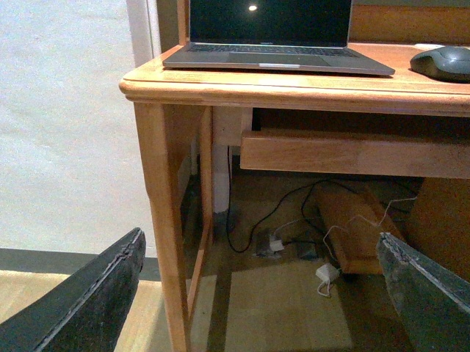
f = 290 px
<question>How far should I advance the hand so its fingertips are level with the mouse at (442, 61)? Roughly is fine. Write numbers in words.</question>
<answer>three hundred fourteen millimetres</answer>
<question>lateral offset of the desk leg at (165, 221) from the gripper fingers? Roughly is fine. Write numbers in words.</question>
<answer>left: one hundred thirteen millimetres</answer>
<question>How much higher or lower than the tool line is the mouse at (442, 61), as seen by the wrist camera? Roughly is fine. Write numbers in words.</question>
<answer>up: sixteen millimetres</answer>
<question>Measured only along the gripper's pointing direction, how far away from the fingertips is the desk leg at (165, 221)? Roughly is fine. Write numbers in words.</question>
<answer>two hundred seventy-eight millimetres</answer>
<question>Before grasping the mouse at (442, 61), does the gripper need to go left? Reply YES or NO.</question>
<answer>NO</answer>
